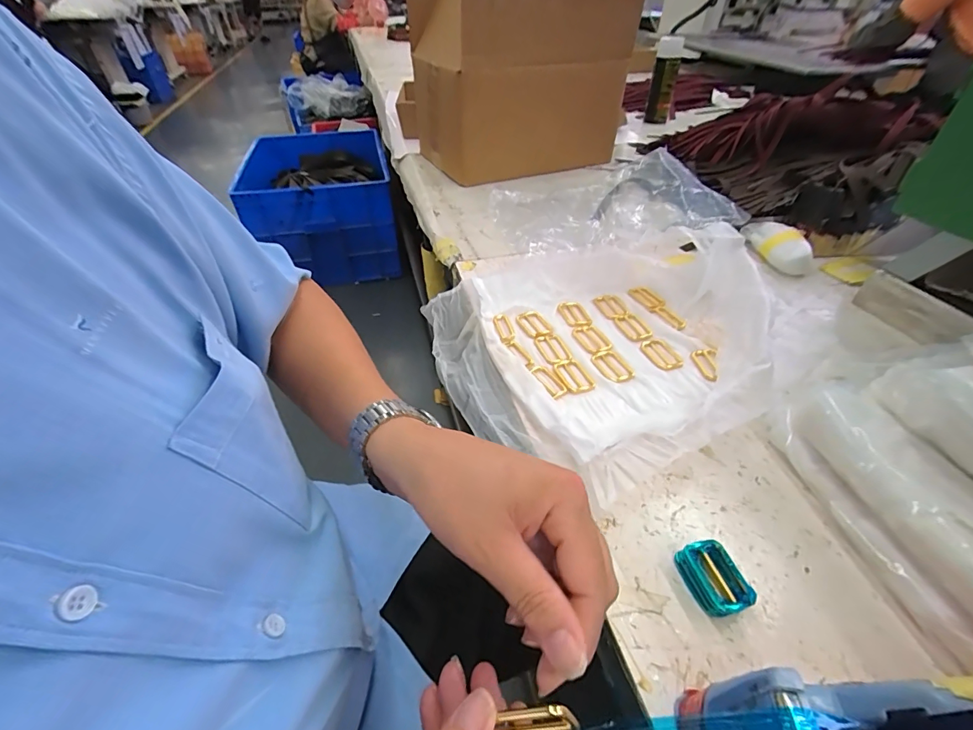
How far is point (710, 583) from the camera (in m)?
0.280
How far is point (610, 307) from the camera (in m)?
0.535
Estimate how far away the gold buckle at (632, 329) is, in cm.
50.3
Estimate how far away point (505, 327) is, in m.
0.492
